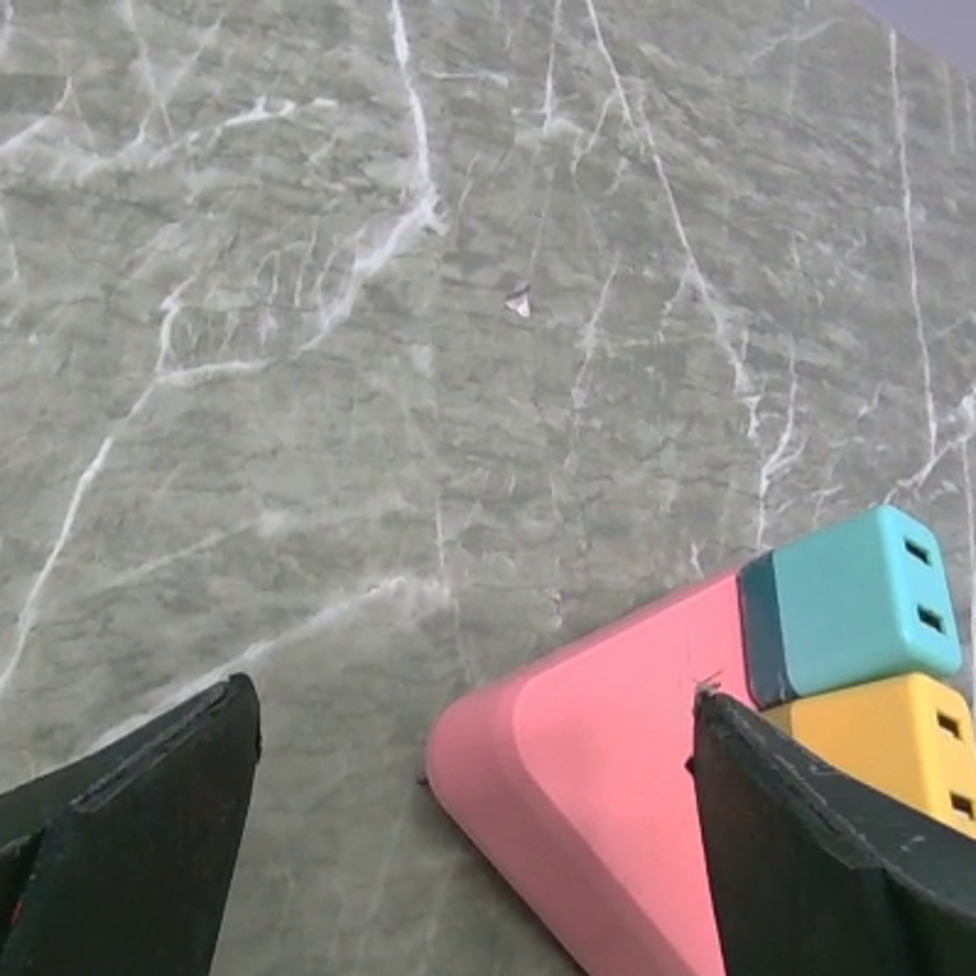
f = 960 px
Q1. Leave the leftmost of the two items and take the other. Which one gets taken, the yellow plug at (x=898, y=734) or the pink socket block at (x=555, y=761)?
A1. the yellow plug

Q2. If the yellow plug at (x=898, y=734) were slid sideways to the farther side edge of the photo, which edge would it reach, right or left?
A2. left

